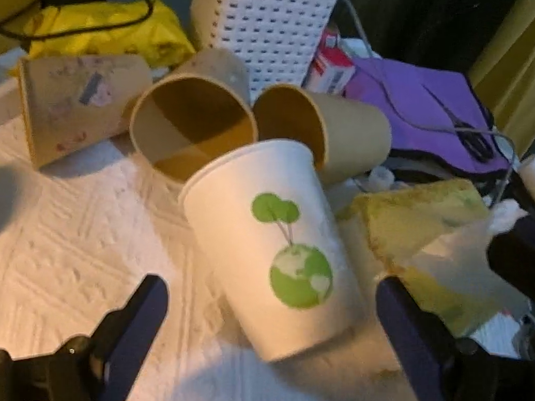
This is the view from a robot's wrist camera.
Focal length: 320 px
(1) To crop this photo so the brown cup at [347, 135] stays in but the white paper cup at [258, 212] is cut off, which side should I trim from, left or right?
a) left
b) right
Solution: a
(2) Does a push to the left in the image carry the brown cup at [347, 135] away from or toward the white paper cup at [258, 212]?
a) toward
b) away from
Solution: a
